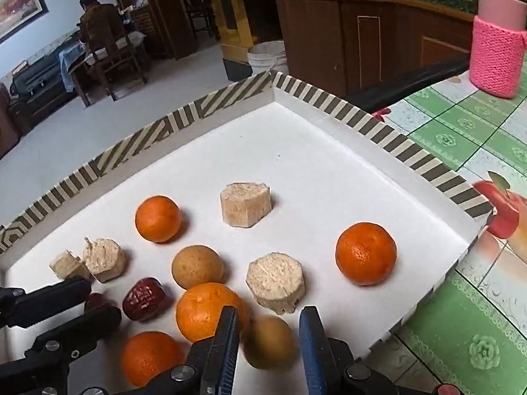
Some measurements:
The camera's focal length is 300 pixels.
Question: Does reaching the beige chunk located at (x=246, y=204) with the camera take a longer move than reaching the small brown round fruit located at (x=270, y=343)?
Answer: yes

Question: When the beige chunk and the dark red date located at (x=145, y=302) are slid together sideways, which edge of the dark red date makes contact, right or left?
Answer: right

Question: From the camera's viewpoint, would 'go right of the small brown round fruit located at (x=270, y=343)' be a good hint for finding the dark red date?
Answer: no

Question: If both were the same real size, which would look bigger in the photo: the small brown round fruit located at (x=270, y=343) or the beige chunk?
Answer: the small brown round fruit

